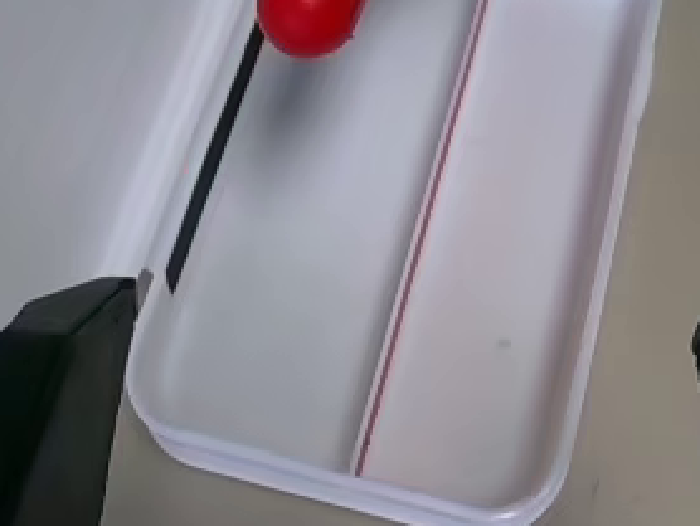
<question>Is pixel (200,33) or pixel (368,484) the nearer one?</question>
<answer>Pixel (368,484).</answer>
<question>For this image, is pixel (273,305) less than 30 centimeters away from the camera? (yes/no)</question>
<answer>Yes.</answer>
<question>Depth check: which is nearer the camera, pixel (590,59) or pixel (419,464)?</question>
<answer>Pixel (419,464).</answer>
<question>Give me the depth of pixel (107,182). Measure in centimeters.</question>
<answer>19.5 centimeters.</answer>
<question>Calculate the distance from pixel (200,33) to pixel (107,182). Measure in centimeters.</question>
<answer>4.5 centimeters.</answer>
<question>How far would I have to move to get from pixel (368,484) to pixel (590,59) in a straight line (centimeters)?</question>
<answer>10.9 centimeters.</answer>
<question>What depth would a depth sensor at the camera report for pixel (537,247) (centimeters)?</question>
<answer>20.8 centimeters.</answer>
